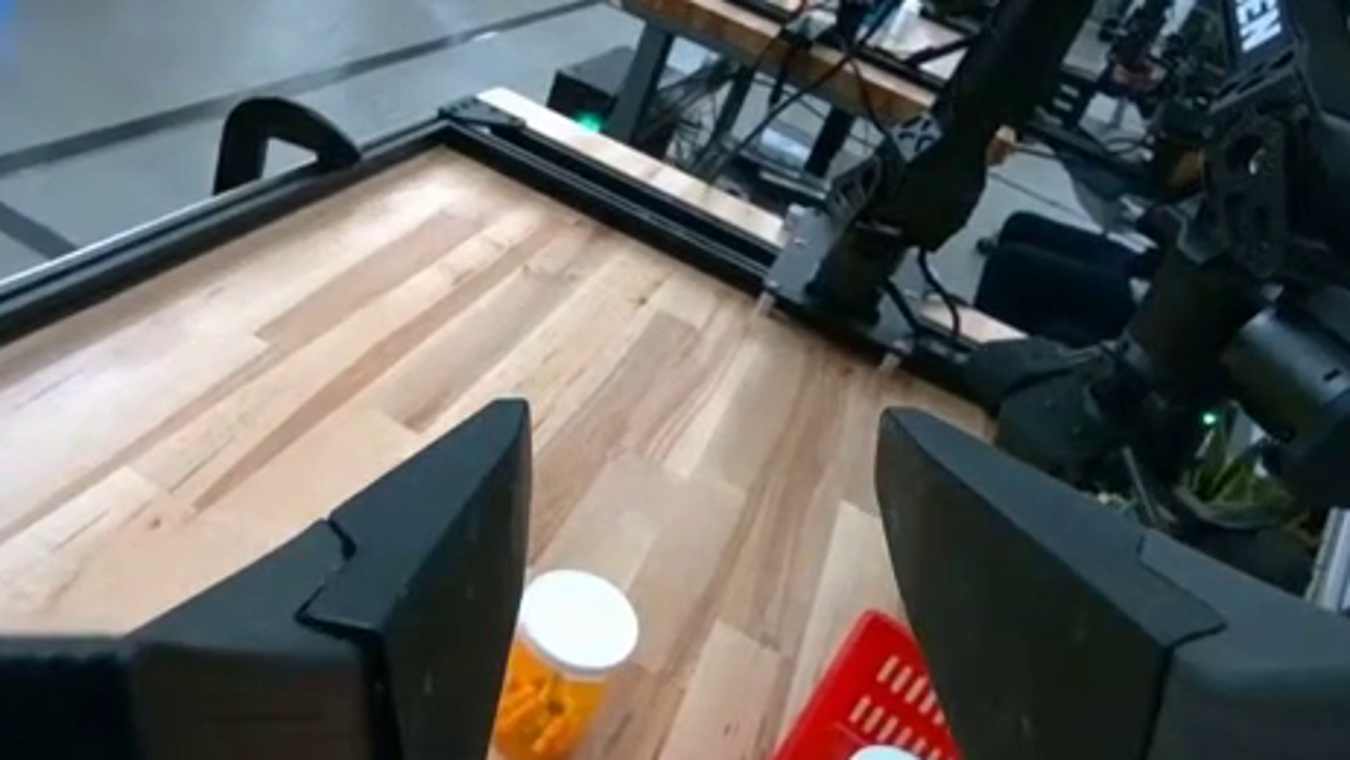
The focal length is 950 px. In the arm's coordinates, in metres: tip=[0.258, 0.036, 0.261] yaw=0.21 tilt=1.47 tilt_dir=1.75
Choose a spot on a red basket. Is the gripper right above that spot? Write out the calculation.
Red basket: pixel (869, 708)
Going straight down, the gripper lands: below the picture
Offset right in the picture ≈ 0.155 m
Offset up in the picture ≈ 0.167 m
Picture right, in the arm's axes = (cos(yaw), sin(yaw)) = (cos(0.21), sin(0.21)) = (0.978, 0.208)
Picture up, in the arm's axes = (-sin(yaw), cos(yaw)) = (-0.208, 0.978)
Move = offset right × picture right + offset up × picture up = 0.155 × (0.978, 0.208) + 0.167 × (-0.208, 0.978) = (0.117, 0.196) m
Goal = tip + move = (0.258, 0.036) + (0.117, 0.196) = (0.375, 0.232) m
Distance to move = √(0.117² + 0.196²) = 0.228 m
Lined up (within 0.02 m)? 0.228 ≥ 0.02, so no
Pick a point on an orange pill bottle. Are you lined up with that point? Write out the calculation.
Orange pill bottle: pixel (577, 624)
Going straight down, the gripper lands: below the picture
Offset right in the picture ≈ 0.035 m
Offset up in the picture ≈ 0.166 m
Picture right, in the arm's axes = (cos(yaw), sin(yaw)) = (cos(0.21), sin(0.21)) = (0.978, 0.208)
Picture up, in the arm's axes = (-sin(yaw), cos(yaw)) = (-0.208, 0.978)
Move = offset right × picture right + offset up × picture up = 0.035 × (0.978, 0.208) + 0.166 × (-0.208, 0.978) = (0.000, 0.170) m
Goal = tip + move = (0.258, 0.036) + (0.000, 0.170) = (0.258, 0.206) m
Distance to move = √(0.000² + 0.170²) = 0.170 m
Lined up (within 0.02 m)? 0.170 ≥ 0.02, so no
